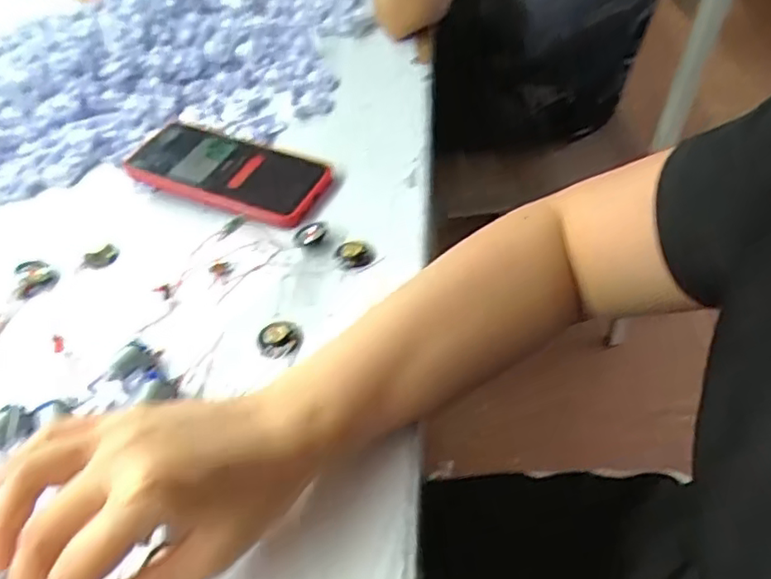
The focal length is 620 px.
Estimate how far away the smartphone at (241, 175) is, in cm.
49.3
